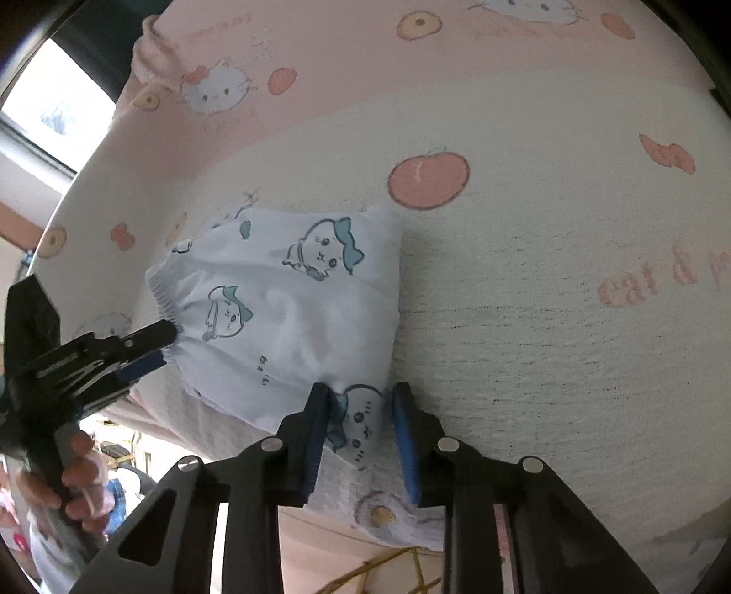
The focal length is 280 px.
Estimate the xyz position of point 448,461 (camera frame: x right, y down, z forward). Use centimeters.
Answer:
(2.6, 4.5, 7.2)

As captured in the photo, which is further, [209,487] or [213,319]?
[213,319]

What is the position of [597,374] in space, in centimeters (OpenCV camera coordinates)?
(10.6, 2.9, 9.1)

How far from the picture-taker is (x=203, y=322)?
15.8 cm

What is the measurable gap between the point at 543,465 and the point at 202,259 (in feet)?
0.672

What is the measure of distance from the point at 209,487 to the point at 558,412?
136 millimetres

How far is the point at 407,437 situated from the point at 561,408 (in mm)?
73

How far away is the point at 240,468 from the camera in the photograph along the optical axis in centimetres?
6.6

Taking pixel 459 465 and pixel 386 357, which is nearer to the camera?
pixel 459 465

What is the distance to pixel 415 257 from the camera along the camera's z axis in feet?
0.507

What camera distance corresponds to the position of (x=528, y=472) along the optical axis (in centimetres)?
6.2

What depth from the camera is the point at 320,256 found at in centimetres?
13.5

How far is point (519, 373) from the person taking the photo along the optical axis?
110 millimetres

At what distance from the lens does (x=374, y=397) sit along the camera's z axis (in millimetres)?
119

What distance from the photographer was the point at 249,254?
5.81 inches

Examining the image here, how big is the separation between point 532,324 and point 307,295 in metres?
0.109

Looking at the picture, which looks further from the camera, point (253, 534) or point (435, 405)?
point (435, 405)

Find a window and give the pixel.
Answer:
[50,105]
